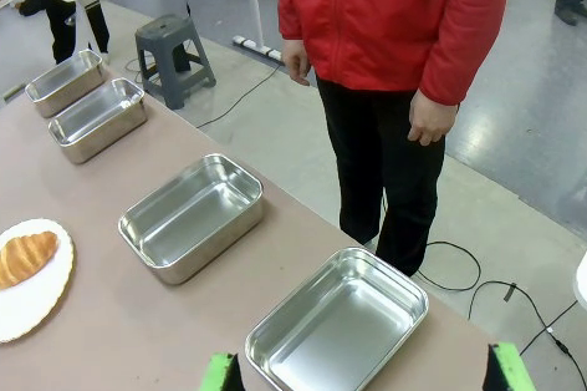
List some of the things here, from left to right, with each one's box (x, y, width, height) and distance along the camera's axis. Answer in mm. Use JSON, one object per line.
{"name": "silver metal tray", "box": [25, 50, 78, 68], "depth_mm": 800}
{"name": "silver metal tray", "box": [49, 78, 98, 85], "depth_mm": 804}
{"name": "silver metal tray", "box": [118, 154, 144, 130], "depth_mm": 610}
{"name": "gray plastic stool", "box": [136, 15, 80, 95], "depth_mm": 2007}

